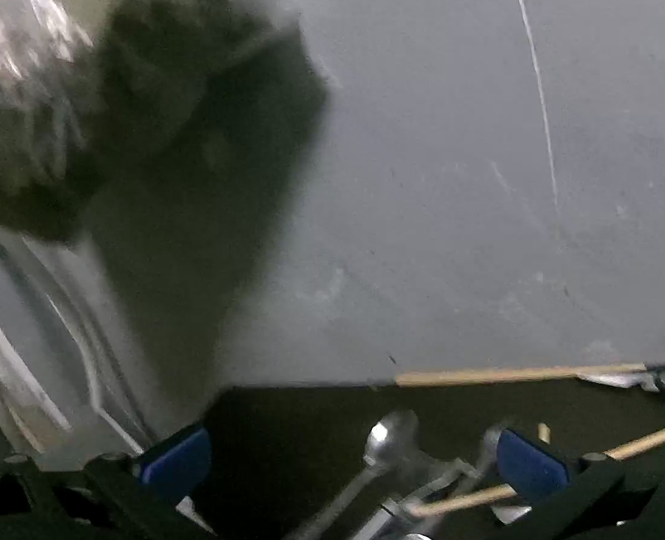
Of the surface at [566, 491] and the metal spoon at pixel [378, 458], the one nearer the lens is the surface at [566, 491].
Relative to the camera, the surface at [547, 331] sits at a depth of 33.9 cm.
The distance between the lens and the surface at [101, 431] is 20.5 cm.
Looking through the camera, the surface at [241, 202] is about 36.3 cm away.
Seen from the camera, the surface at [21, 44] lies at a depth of 17.2 cm.
